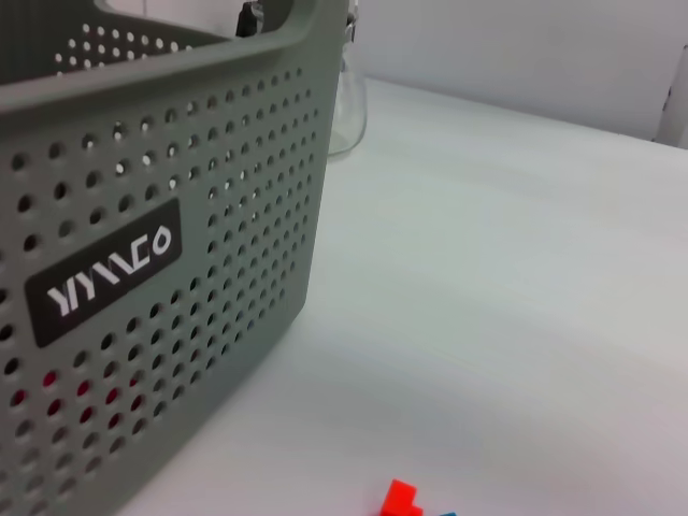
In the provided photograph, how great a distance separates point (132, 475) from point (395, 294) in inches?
7.87

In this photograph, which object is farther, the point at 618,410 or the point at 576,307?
the point at 576,307

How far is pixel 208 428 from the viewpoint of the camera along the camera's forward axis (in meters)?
0.279

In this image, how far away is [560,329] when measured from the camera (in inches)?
14.85

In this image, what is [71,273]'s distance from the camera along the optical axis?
0.172 m

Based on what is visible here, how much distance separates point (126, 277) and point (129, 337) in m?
0.021

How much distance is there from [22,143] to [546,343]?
0.294 meters

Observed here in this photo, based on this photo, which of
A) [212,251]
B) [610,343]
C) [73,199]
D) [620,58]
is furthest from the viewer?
[620,58]

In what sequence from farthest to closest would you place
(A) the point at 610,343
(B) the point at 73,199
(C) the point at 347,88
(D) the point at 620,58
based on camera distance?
(D) the point at 620,58, (C) the point at 347,88, (A) the point at 610,343, (B) the point at 73,199

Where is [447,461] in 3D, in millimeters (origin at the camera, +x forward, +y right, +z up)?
(278, 47, -84)

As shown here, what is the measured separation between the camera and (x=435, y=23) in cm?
81.0

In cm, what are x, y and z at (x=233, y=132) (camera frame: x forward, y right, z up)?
(22.2, -3.5, 4.4)

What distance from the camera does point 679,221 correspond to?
0.536 meters

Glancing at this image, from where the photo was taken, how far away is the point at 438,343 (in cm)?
35.2

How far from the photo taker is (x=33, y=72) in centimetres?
39.9

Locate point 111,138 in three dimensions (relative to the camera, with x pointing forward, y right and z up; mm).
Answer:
(170, -58, 32)

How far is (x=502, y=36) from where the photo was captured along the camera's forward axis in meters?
0.788

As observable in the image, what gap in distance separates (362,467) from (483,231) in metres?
0.257

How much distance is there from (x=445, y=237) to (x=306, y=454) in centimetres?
23.5

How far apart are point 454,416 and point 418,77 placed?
0.628m

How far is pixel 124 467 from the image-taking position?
0.224 meters

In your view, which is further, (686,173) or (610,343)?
(686,173)
